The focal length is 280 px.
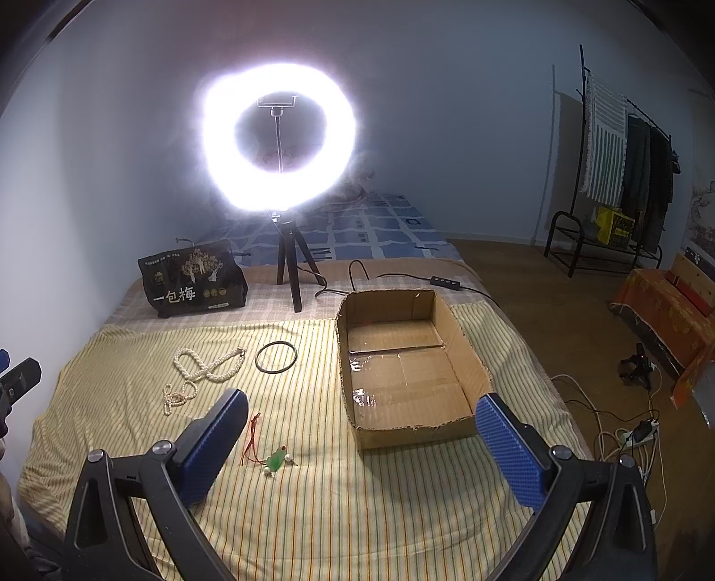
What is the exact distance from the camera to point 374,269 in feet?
2.259

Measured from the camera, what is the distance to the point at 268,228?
3.426 feet

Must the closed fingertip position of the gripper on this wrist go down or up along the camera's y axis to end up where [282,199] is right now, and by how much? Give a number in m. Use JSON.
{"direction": "up", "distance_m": 0.242}

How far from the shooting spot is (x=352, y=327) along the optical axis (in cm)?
47.9

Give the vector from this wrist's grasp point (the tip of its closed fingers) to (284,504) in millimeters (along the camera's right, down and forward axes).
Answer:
(-82, 173, 106)

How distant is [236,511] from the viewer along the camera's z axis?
220 mm

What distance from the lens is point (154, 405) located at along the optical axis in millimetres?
324

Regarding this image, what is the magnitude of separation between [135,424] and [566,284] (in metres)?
1.967

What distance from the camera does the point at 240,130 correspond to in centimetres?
38.4

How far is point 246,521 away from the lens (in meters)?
0.212

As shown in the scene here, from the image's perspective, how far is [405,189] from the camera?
5.515 feet

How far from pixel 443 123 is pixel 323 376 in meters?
1.759

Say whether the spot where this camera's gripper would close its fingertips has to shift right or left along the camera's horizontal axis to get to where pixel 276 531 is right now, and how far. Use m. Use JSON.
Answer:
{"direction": "left", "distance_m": 0.087}

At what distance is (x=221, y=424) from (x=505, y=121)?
2.135m

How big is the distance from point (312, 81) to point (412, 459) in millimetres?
580

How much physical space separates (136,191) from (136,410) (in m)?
0.691

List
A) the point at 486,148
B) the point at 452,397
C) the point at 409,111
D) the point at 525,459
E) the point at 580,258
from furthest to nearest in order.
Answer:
1. the point at 580,258
2. the point at 486,148
3. the point at 409,111
4. the point at 452,397
5. the point at 525,459

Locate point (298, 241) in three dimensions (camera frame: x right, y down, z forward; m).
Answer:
(-0.125, -0.143, 0.550)

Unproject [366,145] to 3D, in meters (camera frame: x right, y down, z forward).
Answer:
(0.045, -1.039, 1.503)

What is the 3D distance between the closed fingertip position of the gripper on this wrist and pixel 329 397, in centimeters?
25.2

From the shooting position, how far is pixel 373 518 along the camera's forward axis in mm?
225

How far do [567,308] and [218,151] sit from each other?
5.147 ft

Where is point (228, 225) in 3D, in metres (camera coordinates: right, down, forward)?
(-0.618, -0.404, 1.150)

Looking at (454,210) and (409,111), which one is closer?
(409,111)

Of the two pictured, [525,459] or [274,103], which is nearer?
[525,459]

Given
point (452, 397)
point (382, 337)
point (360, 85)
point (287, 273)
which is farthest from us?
point (360, 85)

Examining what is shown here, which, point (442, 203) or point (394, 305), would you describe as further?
point (442, 203)
